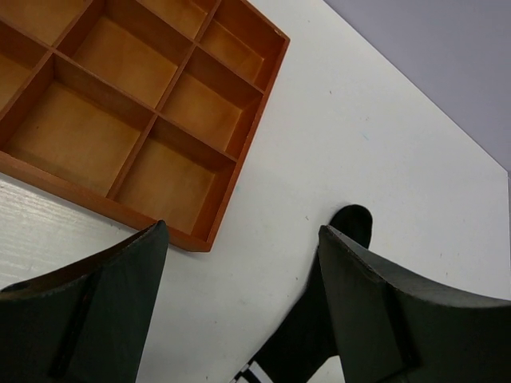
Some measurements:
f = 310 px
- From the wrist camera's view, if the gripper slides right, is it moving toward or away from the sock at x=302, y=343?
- toward
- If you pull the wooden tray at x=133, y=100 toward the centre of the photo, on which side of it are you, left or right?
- right
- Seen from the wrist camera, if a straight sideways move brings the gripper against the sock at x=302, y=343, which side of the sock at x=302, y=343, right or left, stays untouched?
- right
